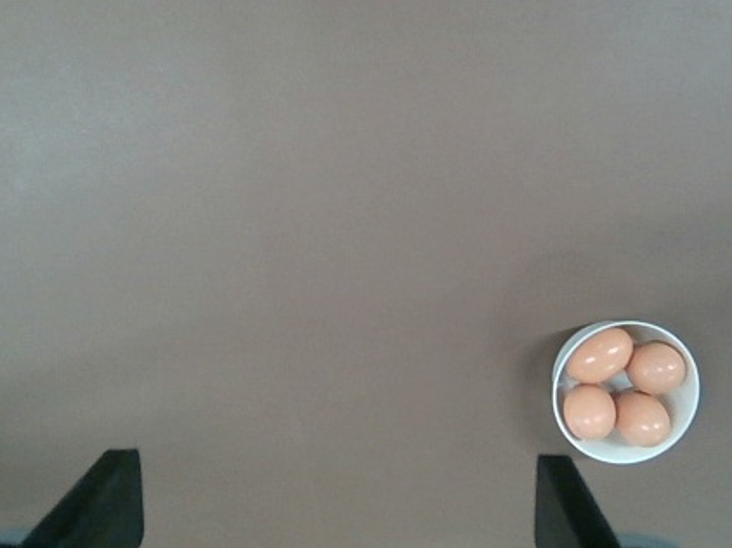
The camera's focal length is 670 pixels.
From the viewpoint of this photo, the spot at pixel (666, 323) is 57.3 cm away.
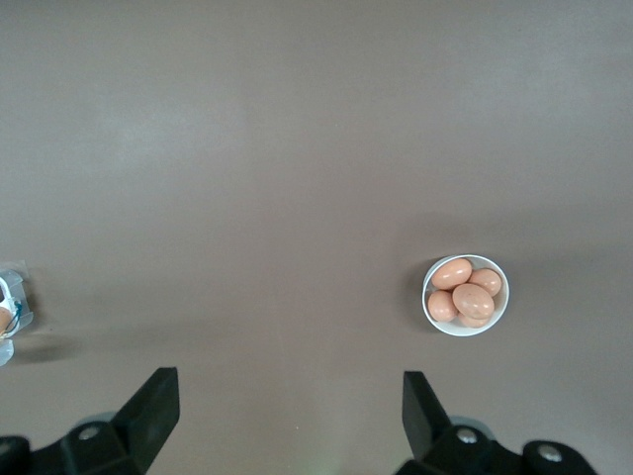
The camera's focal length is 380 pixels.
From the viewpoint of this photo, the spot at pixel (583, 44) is 49.8 cm away.
